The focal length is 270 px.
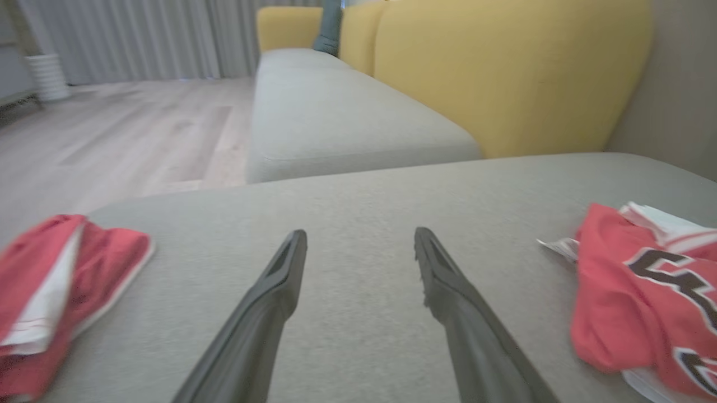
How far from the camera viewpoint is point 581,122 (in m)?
0.617

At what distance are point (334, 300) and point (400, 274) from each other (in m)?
0.064

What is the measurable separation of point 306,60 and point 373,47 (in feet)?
1.423

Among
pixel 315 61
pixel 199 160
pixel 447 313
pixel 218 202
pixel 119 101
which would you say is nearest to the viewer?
pixel 447 313

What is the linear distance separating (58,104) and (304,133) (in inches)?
115.78

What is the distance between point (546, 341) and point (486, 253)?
0.089 meters

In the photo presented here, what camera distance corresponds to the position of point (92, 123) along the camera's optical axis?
1.761m

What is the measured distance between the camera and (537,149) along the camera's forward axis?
2.108ft

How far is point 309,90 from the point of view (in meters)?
0.906

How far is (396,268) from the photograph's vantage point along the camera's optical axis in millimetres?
249

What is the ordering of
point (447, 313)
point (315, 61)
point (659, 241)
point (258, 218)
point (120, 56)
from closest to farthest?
point (447, 313) < point (659, 241) < point (258, 218) < point (315, 61) < point (120, 56)

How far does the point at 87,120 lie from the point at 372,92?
7.029 ft

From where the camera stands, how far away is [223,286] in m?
0.232

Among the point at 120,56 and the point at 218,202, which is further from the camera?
the point at 120,56

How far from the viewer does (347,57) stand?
194.2cm

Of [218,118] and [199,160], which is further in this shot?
[218,118]

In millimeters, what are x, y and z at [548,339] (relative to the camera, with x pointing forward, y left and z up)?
(197, -140, -94)

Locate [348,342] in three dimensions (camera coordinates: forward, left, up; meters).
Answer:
(0.193, 0.007, -0.092)

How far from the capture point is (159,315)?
8.25 inches

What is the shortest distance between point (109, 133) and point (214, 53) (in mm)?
1919

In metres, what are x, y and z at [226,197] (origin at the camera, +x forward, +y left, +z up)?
(0.362, 0.176, 0.021)

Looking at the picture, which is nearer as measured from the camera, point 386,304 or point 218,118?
point 386,304

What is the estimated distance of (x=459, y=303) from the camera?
73mm
